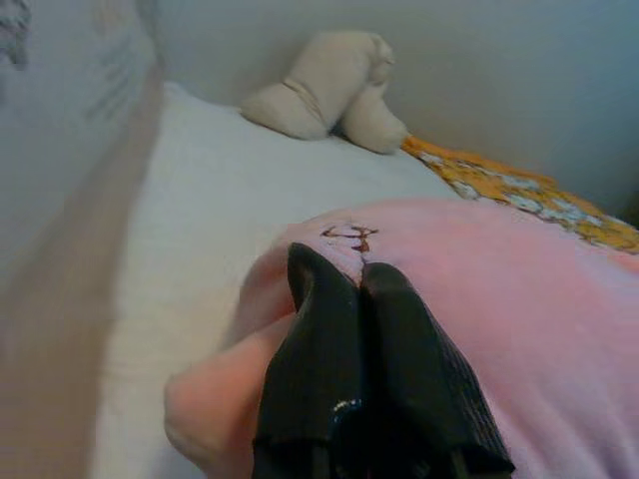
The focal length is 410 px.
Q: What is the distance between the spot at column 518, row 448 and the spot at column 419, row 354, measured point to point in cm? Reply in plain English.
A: approx 4.0 cm
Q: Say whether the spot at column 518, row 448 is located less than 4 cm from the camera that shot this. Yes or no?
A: no
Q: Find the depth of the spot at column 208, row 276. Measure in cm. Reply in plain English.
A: Close to 46.4 cm.
